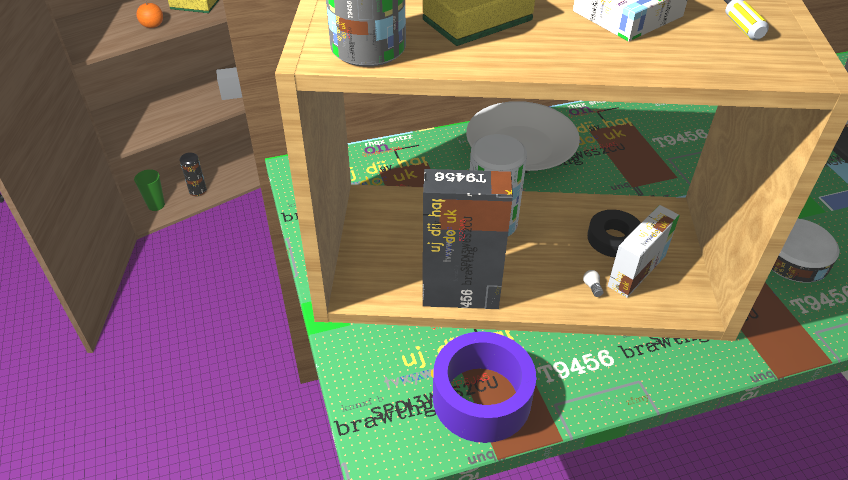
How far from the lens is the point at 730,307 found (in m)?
0.817

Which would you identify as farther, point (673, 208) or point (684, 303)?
point (673, 208)

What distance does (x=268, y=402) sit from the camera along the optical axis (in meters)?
1.747

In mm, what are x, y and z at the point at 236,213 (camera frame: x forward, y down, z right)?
(2201, -79, -560)

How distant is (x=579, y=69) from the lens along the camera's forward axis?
0.626 metres

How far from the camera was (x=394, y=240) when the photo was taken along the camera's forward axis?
0.928m

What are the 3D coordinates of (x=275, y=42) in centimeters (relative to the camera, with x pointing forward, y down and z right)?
(114.3, -30.6, -23.0)

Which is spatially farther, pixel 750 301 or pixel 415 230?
pixel 415 230

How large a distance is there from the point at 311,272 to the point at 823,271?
0.610 meters

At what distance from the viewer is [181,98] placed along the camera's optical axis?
83.05 inches

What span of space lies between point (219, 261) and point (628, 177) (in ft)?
4.419

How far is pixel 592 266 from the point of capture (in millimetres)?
899

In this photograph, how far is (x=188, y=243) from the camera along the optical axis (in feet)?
6.932

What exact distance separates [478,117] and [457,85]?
0.491m

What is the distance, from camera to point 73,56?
174.1 cm

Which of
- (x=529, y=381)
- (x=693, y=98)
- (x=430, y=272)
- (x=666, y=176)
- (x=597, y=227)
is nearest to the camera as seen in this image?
(x=693, y=98)

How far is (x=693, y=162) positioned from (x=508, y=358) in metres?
0.477
